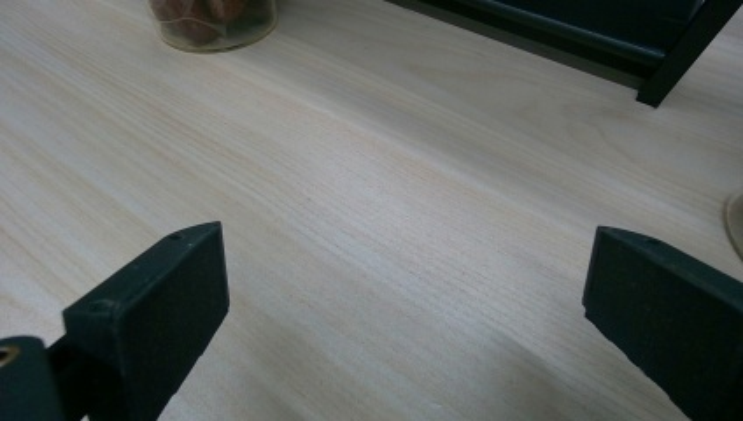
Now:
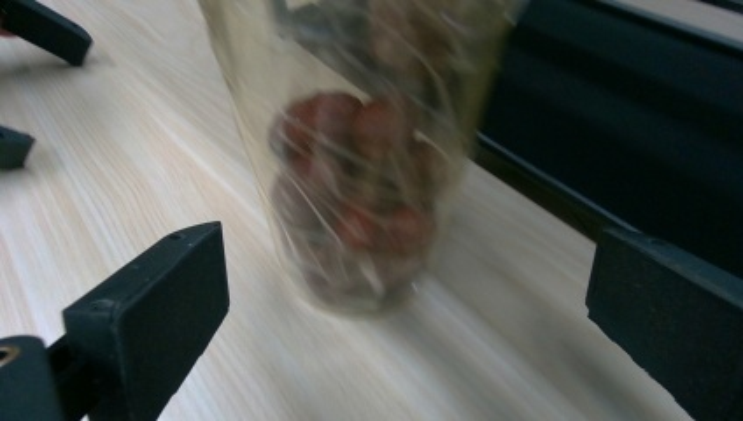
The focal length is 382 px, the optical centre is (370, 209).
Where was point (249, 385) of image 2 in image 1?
[139, 90]
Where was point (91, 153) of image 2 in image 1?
out of view
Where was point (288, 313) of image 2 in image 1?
[165, 57]
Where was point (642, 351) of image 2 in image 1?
on the gripper
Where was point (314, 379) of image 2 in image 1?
[188, 82]
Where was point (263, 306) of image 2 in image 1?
[146, 56]
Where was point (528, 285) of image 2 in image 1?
[345, 26]
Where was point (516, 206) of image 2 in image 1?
out of view
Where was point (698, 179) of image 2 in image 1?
out of view
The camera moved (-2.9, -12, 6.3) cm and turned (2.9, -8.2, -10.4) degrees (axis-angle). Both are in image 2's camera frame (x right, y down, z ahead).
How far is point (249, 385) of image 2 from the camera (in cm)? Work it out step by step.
Same point in image 1: (139, 90)
Lens distortion: small
Without the rotation = (139, 90) rotated by (-2.9, 8.2, 10.4) degrees = (232, 86)
Parallax in y = 86 - 385 = -299 px
Pixels from centre = 86 - 209 = -123 px
Depth = (focal length · move down - pixels from centre · move ahead) / parallax = (382 · (-12) - (-123) · 6.3) / (-299) = (-4584 - (-774.9)) / (-299) = -3809.1 / (-299) = 12.7 cm
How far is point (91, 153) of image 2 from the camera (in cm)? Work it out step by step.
Same point in image 1: out of view, so can't triangulate
Depth ≈ 19.4 cm
